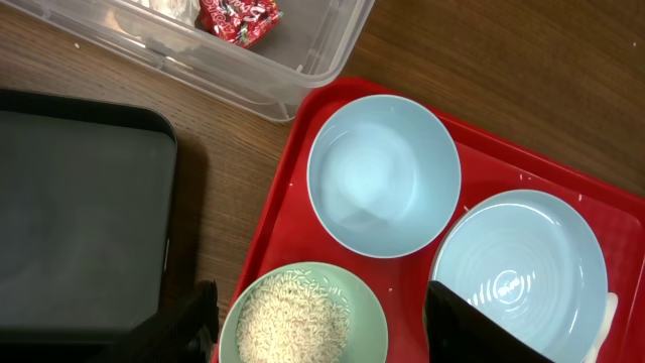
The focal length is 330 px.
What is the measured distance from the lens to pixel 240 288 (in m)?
0.25

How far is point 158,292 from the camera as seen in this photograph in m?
0.25

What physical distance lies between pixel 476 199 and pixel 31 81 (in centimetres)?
37.5

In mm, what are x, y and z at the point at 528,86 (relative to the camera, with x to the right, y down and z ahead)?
(204, -96, 323)

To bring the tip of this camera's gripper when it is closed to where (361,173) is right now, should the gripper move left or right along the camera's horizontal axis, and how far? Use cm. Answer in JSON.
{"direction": "right", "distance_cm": 3.3}

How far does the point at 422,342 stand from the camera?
293mm

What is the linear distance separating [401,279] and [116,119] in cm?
26.2

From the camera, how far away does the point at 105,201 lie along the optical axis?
24.6cm

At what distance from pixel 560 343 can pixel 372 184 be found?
252 millimetres

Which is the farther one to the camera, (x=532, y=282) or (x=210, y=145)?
(x=532, y=282)

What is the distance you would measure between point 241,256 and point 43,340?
151 millimetres

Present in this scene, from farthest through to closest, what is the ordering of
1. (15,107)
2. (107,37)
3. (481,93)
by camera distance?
(481,93)
(107,37)
(15,107)

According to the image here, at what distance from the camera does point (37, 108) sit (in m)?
0.23

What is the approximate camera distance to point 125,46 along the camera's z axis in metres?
0.25

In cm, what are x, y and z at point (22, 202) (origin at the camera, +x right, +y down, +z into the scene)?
(-21.9, 1.4, 23.6)

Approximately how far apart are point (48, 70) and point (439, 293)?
0.30m

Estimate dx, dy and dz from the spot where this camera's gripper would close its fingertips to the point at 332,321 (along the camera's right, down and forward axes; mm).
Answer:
(8, 81, 175)

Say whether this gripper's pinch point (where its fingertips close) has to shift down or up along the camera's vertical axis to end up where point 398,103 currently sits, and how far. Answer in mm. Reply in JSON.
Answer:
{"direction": "up", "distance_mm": 93}

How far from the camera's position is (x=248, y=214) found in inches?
10.55

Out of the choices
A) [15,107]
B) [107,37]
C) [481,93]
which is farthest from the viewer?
[481,93]

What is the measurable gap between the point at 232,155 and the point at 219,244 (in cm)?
7.2

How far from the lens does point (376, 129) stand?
282mm

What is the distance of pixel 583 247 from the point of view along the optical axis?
0.33 metres

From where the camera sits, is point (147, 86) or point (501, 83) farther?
point (501, 83)

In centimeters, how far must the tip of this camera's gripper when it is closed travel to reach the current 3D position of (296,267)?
16.3

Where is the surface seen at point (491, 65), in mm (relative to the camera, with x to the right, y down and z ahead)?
(163, -114, 315)

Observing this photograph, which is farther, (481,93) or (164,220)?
(481,93)
